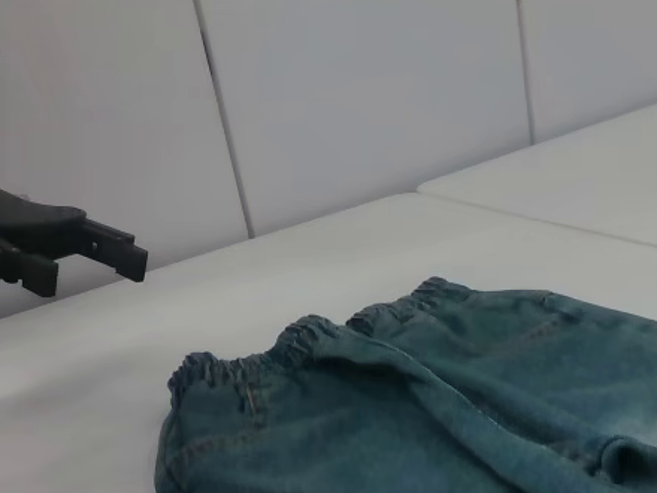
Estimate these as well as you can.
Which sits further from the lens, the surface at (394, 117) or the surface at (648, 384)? The surface at (394, 117)
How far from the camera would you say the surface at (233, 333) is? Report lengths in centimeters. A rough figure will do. 74cm
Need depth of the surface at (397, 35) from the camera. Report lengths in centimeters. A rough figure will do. 103cm
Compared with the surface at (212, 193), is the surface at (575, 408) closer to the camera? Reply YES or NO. YES
